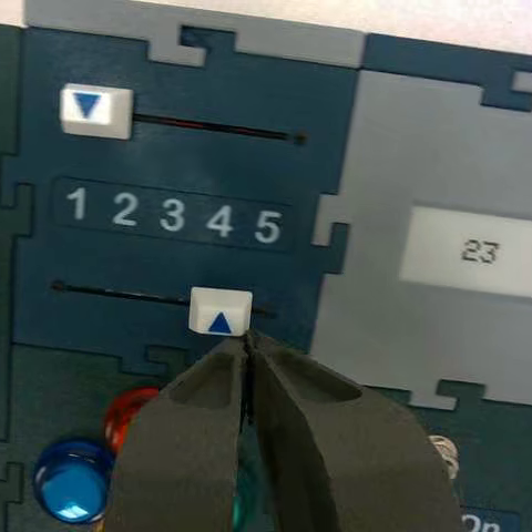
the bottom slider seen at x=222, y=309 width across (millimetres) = 18
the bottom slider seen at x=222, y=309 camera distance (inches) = 5.5
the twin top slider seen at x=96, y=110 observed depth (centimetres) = 12.7
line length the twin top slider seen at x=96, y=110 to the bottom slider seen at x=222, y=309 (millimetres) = 66
